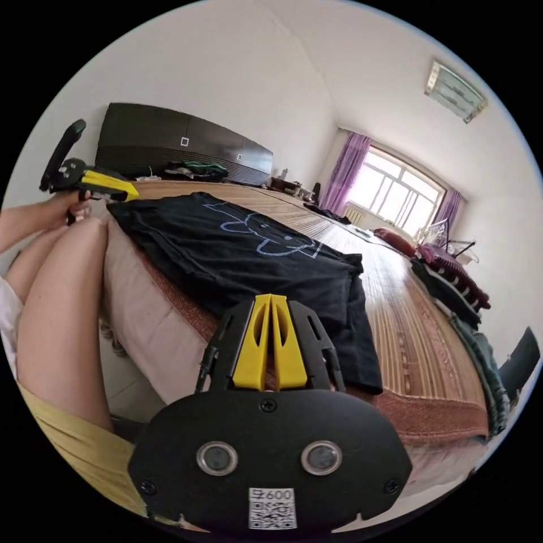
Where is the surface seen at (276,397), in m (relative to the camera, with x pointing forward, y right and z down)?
(0.046, 0.002, 0.041)

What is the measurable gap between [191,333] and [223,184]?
154.6cm

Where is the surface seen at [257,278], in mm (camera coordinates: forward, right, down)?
(304, -27, -1)

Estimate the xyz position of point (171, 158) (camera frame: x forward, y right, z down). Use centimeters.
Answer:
(117.5, -104.1, -125.5)

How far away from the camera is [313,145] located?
11.125ft

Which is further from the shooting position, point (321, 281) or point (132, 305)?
point (321, 281)

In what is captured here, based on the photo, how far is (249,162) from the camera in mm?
2140

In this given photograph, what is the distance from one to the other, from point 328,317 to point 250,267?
0.182m

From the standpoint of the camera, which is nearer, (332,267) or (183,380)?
(183,380)

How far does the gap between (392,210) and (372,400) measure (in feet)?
18.642

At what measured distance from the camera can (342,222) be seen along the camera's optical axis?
5.837ft

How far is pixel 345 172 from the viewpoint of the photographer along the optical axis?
391.0 cm

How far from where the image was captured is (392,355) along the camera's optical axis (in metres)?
0.234

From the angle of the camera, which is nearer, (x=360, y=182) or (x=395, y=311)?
(x=395, y=311)

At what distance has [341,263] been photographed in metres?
0.497

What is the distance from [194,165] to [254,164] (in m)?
1.595

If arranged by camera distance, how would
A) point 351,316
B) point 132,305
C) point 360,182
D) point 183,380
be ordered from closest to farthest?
point 183,380 < point 132,305 < point 351,316 < point 360,182

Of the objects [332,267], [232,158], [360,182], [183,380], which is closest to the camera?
[183,380]

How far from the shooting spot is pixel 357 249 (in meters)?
0.822

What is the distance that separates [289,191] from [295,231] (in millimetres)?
2567

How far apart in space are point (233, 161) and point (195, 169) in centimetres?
115.8

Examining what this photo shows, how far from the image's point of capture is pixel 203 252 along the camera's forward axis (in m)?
0.319

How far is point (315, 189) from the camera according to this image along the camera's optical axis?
14.865 ft
